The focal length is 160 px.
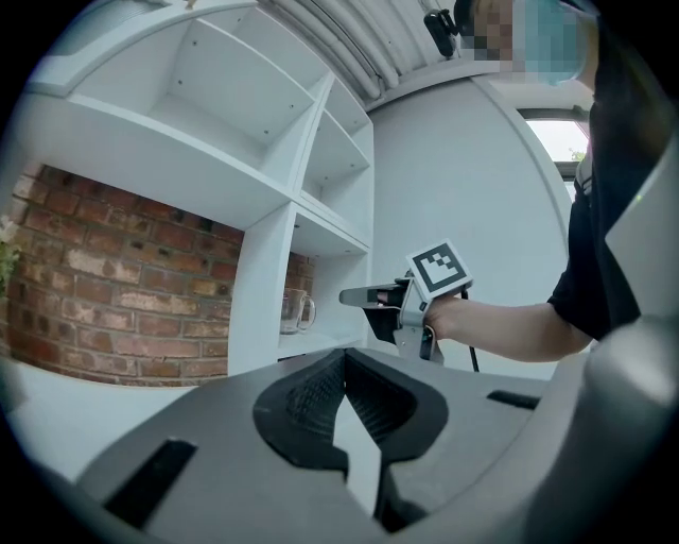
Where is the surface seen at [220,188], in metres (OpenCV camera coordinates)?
(-0.205, -0.140, 0.216)

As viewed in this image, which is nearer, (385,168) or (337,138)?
(337,138)

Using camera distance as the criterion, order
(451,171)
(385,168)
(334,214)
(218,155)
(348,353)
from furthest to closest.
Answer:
1. (385,168)
2. (451,171)
3. (334,214)
4. (218,155)
5. (348,353)

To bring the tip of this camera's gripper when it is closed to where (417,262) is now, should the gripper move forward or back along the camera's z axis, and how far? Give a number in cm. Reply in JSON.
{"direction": "forward", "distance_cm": 8.3}

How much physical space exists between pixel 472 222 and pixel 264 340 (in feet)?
2.646

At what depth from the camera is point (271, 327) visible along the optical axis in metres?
0.224

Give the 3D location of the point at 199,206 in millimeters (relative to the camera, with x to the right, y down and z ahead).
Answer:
(-307, -140, 268)

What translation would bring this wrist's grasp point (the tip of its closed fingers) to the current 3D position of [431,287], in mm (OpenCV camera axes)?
(98, -34, 64)

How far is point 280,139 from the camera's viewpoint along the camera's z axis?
35.7cm

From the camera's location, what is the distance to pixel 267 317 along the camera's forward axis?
0.233m

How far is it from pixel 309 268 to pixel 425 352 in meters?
0.562

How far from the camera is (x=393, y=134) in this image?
2.935 feet

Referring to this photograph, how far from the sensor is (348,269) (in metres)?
0.487

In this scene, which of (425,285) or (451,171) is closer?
(425,285)

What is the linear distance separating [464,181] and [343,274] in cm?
72.0

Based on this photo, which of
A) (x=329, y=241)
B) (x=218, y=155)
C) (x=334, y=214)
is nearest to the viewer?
(x=218, y=155)

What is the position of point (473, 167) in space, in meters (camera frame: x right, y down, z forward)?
(0.636, -0.498, 0.557)

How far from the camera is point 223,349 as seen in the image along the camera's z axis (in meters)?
0.387

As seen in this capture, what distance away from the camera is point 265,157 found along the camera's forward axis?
1.288 feet

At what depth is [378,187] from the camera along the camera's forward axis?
0.884 m

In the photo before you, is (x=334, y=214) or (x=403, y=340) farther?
(x=334, y=214)

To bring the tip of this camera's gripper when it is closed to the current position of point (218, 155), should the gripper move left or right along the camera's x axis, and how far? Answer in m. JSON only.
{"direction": "left", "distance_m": 0.171}

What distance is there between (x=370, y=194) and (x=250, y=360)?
560 millimetres

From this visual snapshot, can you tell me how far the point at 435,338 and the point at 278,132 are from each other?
0.636m

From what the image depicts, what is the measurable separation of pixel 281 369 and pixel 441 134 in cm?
121.0

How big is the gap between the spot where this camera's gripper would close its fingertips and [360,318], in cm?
33.2

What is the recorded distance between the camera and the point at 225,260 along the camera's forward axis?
0.413 metres
